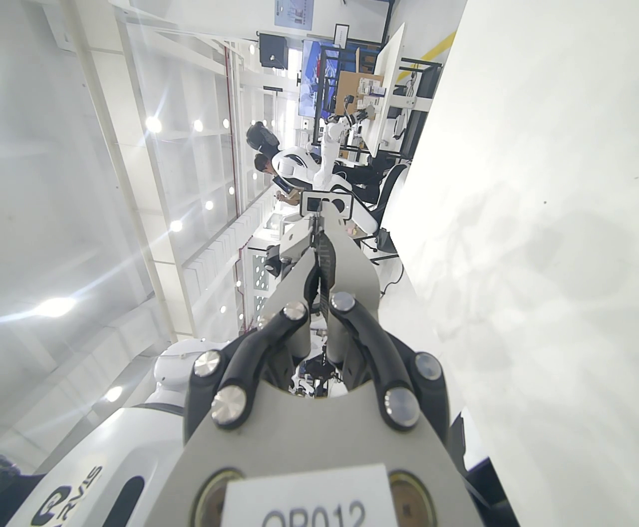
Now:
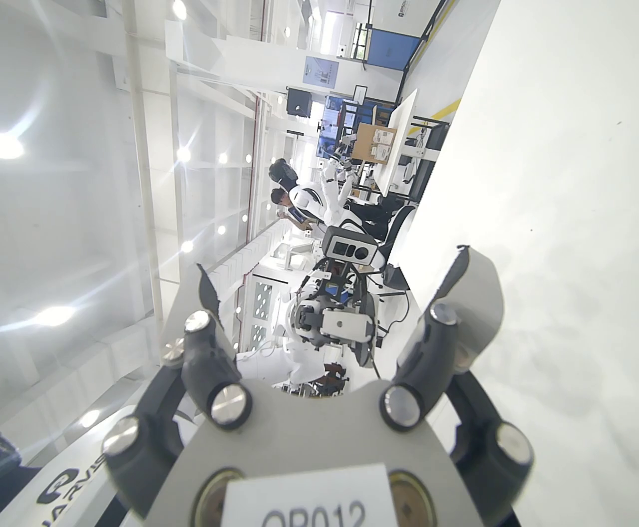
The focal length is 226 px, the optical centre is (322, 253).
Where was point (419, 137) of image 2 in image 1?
[408, 84]
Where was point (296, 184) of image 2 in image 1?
[278, 151]
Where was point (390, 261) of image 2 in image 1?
[383, 226]
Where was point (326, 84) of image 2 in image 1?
[301, 24]
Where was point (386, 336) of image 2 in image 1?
[382, 297]
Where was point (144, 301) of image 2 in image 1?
[142, 284]
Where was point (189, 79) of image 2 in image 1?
[141, 30]
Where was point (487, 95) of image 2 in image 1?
[489, 20]
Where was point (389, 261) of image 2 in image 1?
[382, 225]
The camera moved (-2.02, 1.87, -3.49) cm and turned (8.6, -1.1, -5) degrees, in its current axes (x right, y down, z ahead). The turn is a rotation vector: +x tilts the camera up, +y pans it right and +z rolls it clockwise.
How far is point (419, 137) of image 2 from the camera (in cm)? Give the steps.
In image 1: (408, 84)
Lens distortion: small
With the camera's turn undone = (408, 84) rotated by (-8.6, 1.1, 5) degrees = (417, 138)
Parallax in x = 417 - 419 = -2 px, too small to triangulate
Estimated depth ≈ 273.3 cm
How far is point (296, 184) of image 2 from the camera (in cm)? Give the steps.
In image 1: (278, 151)
Lens distortion: small
With the camera's turn undone = (278, 151) rotated by (-8.6, 1.1, 5) degrees = (292, 187)
Parallax in x = 292 - 296 = -4 px, too small to triangulate
Estimated depth ≈ 197.4 cm
